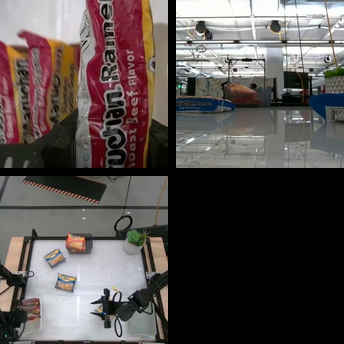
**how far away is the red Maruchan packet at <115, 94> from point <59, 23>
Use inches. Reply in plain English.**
Approximately 8.2 in.

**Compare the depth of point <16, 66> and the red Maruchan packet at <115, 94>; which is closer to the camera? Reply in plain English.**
the red Maruchan packet at <115, 94>

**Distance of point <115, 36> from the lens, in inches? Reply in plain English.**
It's roughly 2.4 in from the lens.

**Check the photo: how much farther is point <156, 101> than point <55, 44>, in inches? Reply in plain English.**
Approximately 1.6 in.

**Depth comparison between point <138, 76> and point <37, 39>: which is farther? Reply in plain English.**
Point <37, 39> lies farther out.

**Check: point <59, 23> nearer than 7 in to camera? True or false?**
False

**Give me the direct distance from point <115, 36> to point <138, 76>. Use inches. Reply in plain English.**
My estimate is 0.7 in.

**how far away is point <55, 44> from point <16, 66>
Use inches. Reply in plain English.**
Just about 1.6 in.

